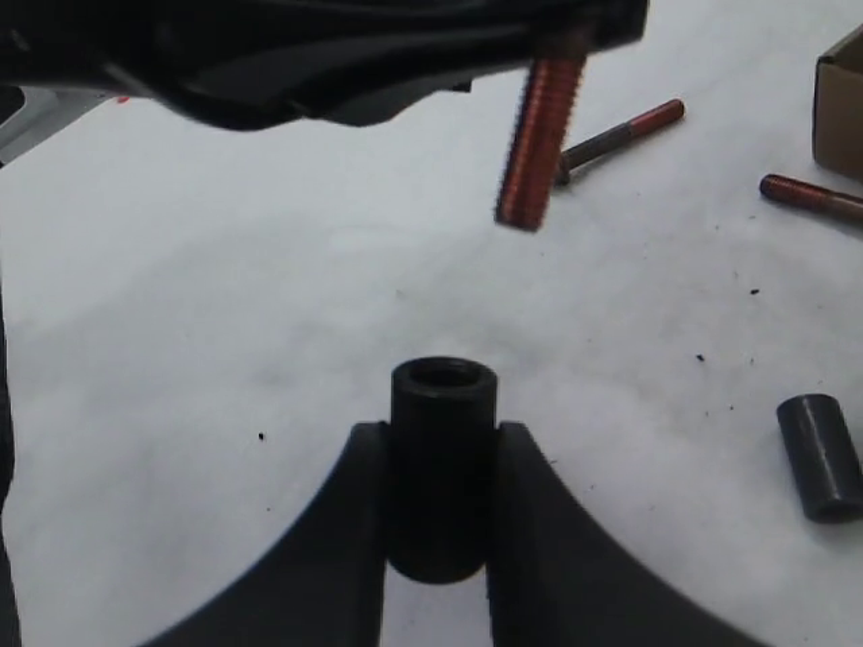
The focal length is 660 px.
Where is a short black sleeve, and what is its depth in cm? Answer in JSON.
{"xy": [444, 406], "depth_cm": 10.1}
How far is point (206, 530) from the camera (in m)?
0.267
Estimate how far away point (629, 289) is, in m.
0.272
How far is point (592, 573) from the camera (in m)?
0.072
